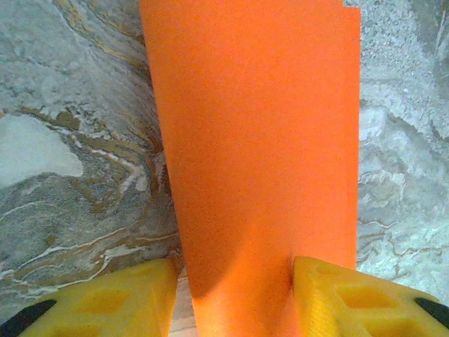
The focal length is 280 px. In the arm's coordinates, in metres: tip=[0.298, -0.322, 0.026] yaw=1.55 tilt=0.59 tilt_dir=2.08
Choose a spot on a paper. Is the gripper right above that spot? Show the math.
Paper: at (259, 140)
Where the gripper would land: (231, 272)
Offset right in the image: about 0.010 m
Offset up in the image: about 0.044 m
Image right, in the arm's axes = (cos(yaw), sin(yaw)) = (cos(1.55), sin(1.55)) = (0.021, 1.000)
Image up, in the arm's axes = (-sin(yaw), cos(yaw)) = (-1.000, 0.021)
Move = offset right * image right + offset up * image up = 0.010 * (0.021, 1.000) + 0.044 * (-1.000, 0.021) = (-0.044, 0.011) m
Target = tip + move = (0.298, -0.322) + (-0.044, 0.011) = (0.254, -0.311) m
Length of the move = sqrt((-0.044)^2 + 0.011^2) = 0.045 m
Lined up (within 0.02 m)? 0.045 >= 0.02, so no
